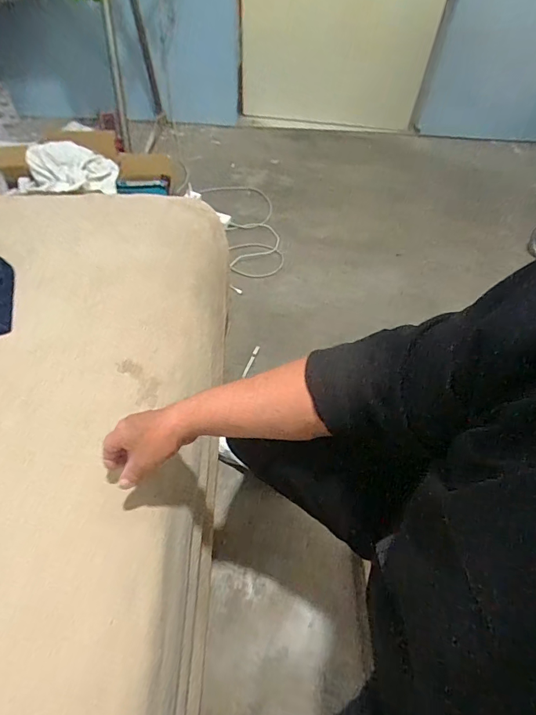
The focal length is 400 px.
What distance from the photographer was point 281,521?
2.857 feet

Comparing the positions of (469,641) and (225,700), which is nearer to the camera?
(469,641)

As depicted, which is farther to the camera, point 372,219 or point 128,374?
point 372,219

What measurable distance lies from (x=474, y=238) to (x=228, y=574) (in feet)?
4.23

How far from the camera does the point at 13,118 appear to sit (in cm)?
163.2

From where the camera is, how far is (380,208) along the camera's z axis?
1562 mm

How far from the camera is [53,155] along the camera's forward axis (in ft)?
3.87

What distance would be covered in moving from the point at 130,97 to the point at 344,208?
1.05 meters

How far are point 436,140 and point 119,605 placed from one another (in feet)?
6.53

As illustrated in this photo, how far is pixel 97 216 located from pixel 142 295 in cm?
29.7

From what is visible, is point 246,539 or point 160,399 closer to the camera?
point 160,399

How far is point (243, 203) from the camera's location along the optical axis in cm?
158.5

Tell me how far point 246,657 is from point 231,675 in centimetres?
3.7

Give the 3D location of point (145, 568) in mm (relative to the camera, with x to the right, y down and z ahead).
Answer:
(-161, 279, 533)

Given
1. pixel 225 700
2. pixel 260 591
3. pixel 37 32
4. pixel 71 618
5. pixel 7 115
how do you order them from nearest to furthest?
pixel 71 618 → pixel 225 700 → pixel 260 591 → pixel 37 32 → pixel 7 115

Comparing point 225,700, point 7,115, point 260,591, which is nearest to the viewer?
point 225,700

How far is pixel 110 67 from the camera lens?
54.30 inches

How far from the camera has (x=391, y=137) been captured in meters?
1.82

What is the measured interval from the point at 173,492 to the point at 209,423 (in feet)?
0.65

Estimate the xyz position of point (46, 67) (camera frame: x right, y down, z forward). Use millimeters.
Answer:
(-789, -1032, 1436)

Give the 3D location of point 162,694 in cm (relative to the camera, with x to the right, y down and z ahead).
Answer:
(-12.7, 40.7, 48.7)

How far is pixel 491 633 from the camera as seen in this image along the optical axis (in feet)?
1.18

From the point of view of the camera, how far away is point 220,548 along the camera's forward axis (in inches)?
32.94
